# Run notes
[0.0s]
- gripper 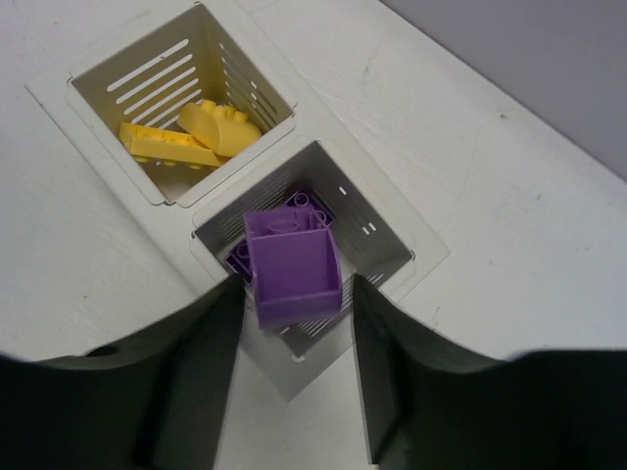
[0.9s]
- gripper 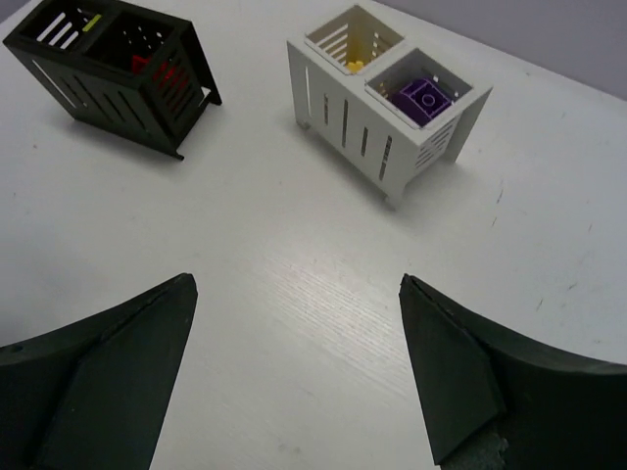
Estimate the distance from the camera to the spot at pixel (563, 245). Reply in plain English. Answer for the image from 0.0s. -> The spot at pixel (563, 245) sits about 343 mm away.
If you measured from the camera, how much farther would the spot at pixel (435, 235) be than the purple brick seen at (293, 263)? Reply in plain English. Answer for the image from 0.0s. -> Something like 51 mm.
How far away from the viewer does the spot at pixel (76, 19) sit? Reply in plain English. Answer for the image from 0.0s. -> It's 313 mm away.
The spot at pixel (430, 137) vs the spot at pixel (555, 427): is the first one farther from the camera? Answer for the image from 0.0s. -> Yes.
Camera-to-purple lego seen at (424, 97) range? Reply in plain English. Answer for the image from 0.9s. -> 395 mm, roughly.
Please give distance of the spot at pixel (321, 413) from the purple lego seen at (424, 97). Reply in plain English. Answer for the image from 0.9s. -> approx 338 mm
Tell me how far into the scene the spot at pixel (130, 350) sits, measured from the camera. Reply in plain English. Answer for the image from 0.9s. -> It's 97 mm away.
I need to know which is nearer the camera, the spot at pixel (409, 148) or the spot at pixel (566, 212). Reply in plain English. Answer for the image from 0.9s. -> The spot at pixel (409, 148) sits closer.
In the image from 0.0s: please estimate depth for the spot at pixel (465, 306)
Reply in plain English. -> It's roughly 323 mm from the lens.
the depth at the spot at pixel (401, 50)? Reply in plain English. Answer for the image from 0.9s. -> It's roughly 391 mm from the lens.
